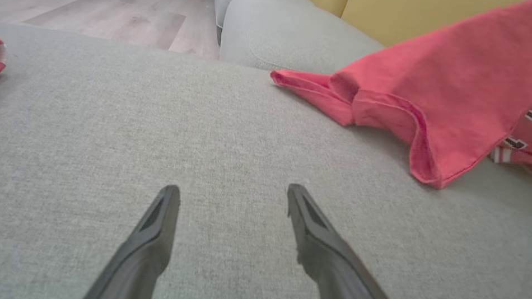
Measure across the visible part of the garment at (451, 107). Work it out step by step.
True span ≈ 12.9 cm
Opposite edges: (431, 33), (469, 169)
Span in the image = sqrt((469 - 431)^2 + (169 - 33)^2) = 141 px
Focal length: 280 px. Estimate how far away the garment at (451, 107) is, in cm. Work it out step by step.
Depth = focal length * true span / span in the image = 280 * 12.9 / 141 = 25.6 cm
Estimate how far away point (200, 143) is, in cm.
20.7
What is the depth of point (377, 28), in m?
1.113
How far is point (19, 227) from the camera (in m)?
0.134
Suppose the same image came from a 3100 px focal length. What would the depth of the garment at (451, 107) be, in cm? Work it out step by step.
Depth = focal length * true span / span in the image = 3100 * 12.9 / 141 = 283.6 cm
